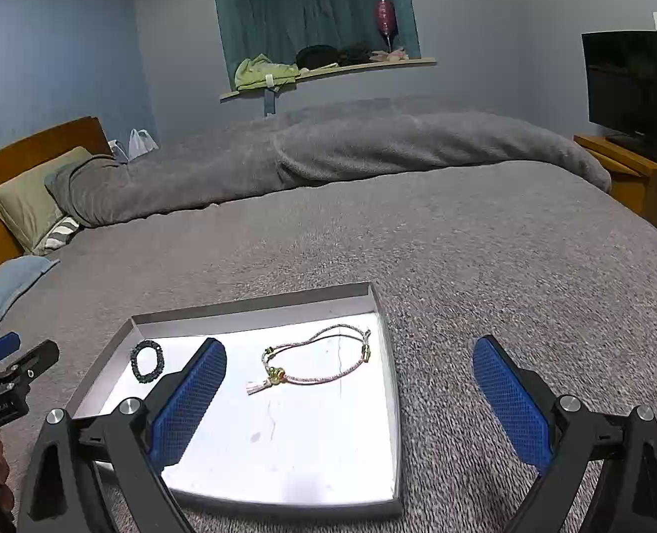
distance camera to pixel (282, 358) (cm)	26.2
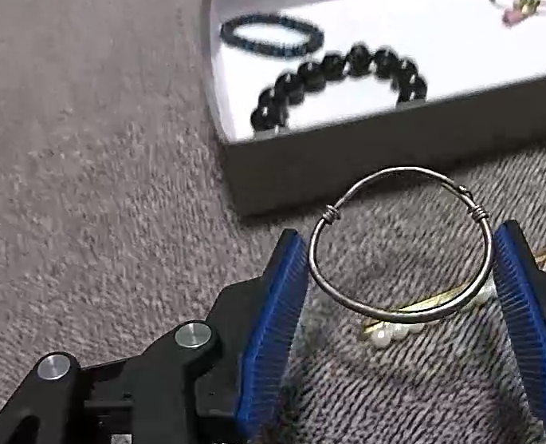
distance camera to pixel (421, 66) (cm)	24.3
